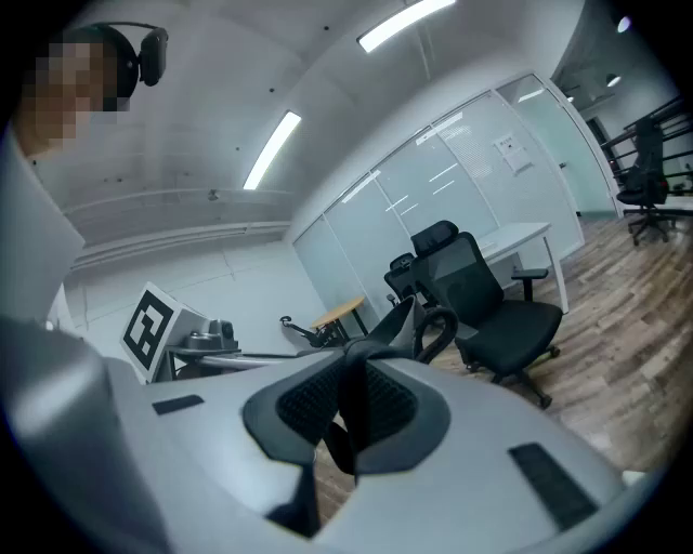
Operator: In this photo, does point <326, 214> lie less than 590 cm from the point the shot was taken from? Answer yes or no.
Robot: Yes.
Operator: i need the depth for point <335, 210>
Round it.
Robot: 270 cm.
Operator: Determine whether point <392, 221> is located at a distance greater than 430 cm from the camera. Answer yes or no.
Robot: No.
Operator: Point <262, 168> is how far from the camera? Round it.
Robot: 170 cm.
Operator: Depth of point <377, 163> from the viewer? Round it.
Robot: 212 cm.
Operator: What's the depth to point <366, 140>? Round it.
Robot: 208 cm.
